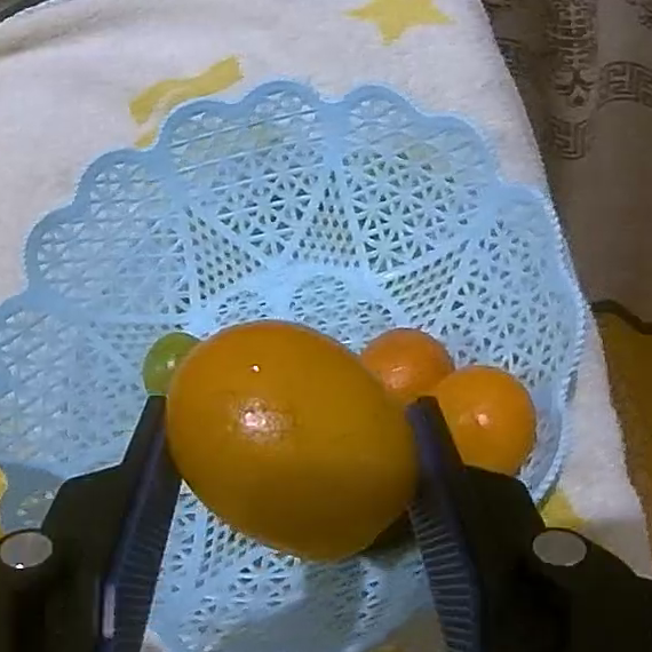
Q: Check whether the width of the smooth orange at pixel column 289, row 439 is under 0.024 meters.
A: no
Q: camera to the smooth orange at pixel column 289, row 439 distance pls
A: About 100 millimeters from the camera.
